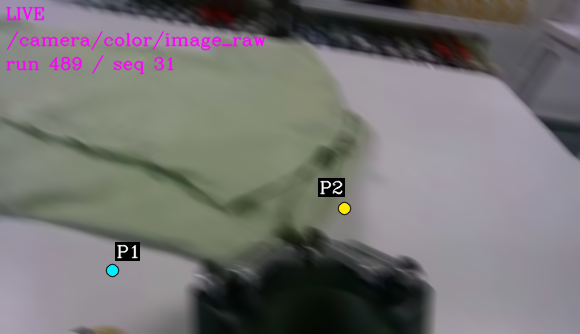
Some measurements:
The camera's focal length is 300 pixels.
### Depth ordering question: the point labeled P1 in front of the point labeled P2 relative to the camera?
yep

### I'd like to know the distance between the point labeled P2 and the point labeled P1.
about 178 mm

